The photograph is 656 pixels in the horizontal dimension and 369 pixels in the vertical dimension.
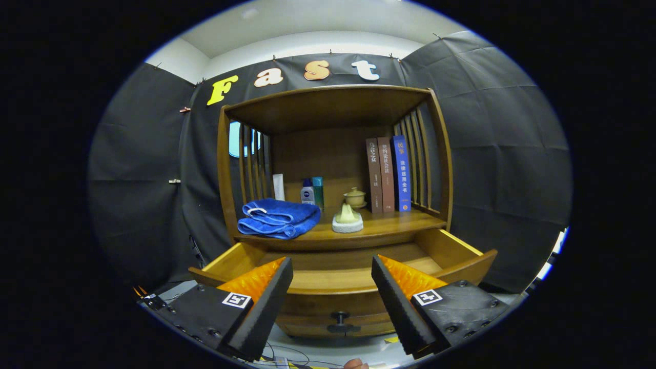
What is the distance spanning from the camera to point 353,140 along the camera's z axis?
65.9 cm

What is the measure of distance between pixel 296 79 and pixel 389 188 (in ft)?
4.055

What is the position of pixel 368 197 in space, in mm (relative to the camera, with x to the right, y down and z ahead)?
(143, 26, 652)

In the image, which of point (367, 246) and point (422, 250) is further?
point (367, 246)

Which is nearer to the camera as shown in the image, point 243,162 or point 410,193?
point 243,162

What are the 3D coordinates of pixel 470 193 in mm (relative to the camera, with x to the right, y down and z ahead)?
(786, 14, 715)

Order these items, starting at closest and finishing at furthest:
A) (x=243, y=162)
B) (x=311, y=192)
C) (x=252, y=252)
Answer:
(x=252, y=252) → (x=243, y=162) → (x=311, y=192)

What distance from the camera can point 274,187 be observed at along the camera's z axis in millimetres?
619

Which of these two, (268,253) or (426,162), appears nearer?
(426,162)

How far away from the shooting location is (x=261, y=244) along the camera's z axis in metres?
0.456

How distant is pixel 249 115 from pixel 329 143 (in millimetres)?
351

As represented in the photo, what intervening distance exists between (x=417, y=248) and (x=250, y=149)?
0.630 meters

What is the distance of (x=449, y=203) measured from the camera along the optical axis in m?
0.318

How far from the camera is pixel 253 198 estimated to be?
1.618 feet

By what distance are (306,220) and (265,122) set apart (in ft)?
1.258

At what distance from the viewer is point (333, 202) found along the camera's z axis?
2.248 feet

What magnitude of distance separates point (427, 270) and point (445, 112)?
1.057 metres

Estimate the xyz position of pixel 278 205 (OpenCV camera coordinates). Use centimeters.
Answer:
(-15.0, 4.5, 45.3)

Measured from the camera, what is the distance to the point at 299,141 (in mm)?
667

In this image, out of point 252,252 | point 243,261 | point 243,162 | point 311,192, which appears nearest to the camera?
point 243,261

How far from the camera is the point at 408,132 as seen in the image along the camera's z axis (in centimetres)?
50.3

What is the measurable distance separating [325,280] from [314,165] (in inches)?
19.42

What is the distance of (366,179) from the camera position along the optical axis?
670 millimetres
